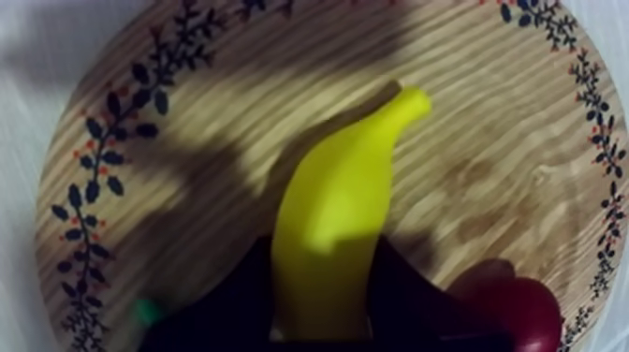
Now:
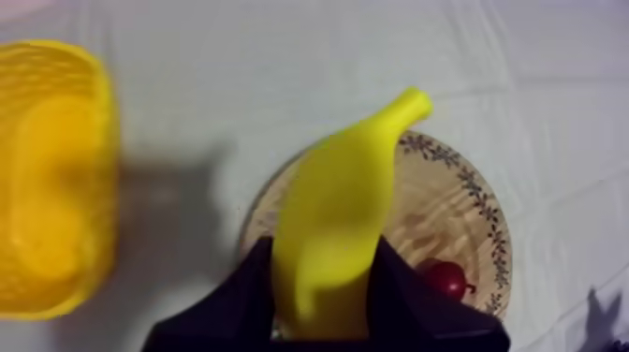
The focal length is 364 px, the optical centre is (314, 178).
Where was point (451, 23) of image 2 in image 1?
out of view
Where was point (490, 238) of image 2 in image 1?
[604, 209]
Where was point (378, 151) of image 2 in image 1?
moved
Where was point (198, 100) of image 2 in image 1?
out of view
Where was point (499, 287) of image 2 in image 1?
[593, 297]
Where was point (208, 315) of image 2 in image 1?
on the gripper
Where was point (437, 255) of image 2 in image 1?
[505, 250]
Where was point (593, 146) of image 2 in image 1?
out of view
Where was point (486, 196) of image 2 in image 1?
[613, 122]
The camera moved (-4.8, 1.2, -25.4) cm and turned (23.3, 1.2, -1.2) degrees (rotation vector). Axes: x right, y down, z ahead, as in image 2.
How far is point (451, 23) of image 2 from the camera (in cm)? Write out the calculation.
Match in image 1: out of view, so can't triangulate
Depth by eye: about 44.8 cm
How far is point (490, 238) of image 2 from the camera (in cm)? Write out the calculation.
Match in image 1: (604, 209)
Lens distortion: too large to triangulate
Depth by eye: about 39.8 cm
